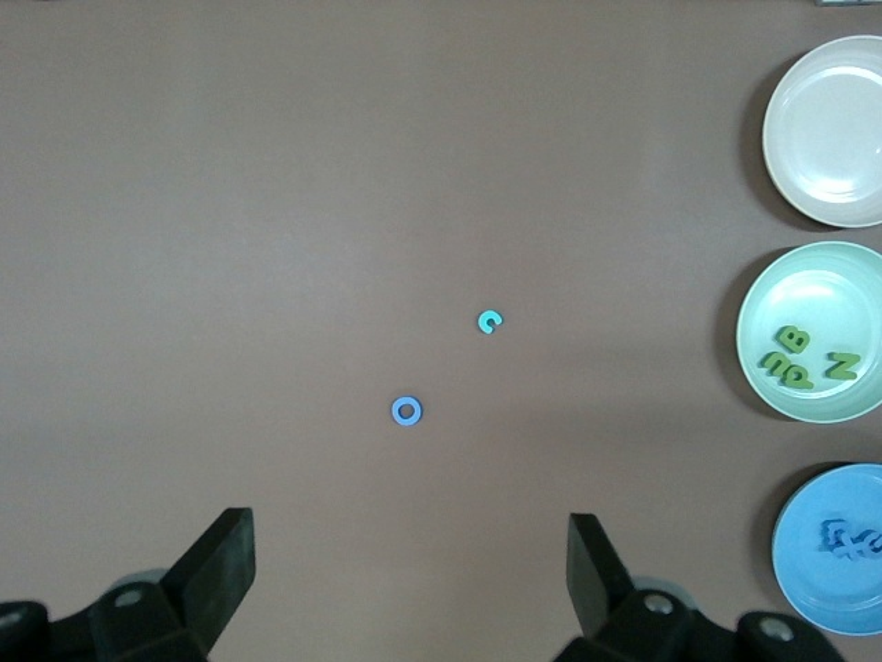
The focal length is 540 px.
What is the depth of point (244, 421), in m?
0.60
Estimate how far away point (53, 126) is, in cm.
58.3
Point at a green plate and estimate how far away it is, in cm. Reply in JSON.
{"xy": [809, 320], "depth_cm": 59.2}
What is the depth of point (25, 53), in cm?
57.7
